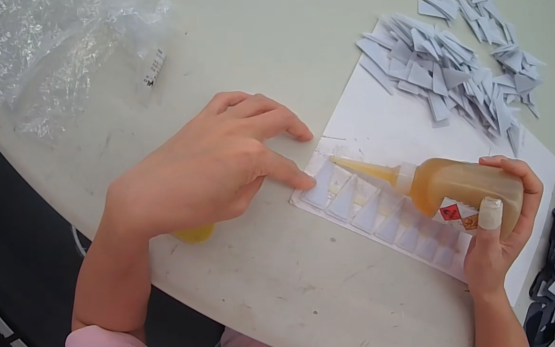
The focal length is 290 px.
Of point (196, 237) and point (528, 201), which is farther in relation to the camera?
point (196, 237)

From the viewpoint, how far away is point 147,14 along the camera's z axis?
240mm

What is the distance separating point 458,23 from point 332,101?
23.1 centimetres

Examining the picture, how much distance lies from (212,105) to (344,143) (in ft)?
0.436

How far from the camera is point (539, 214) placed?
0.999 feet

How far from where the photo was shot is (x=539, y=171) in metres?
0.303

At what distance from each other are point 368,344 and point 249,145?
0.255m

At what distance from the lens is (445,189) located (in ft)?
0.694

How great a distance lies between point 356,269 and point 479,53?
323mm

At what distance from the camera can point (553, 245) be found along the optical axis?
28.2cm

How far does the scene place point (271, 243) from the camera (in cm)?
27.6

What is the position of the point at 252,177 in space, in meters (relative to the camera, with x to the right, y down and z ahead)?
(-0.017, 0.003, 0.203)

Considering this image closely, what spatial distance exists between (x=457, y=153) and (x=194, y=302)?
1.093 ft

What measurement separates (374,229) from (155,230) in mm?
205

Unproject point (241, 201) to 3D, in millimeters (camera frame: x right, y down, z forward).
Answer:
(-26, 20, 212)

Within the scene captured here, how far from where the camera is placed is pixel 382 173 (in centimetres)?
25.5

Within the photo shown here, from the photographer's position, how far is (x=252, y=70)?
0.283m

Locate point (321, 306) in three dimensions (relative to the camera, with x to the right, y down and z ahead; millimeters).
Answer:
(43, 136, 276)

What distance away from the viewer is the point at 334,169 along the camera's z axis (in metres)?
0.281
